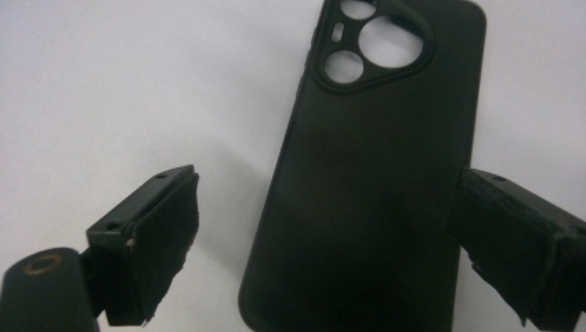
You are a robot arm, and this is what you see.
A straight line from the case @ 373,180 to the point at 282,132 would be 4.7cm long.
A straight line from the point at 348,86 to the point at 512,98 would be 7.5cm long.
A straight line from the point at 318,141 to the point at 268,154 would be 2.4cm long.
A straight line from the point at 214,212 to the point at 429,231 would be 8.7cm long.
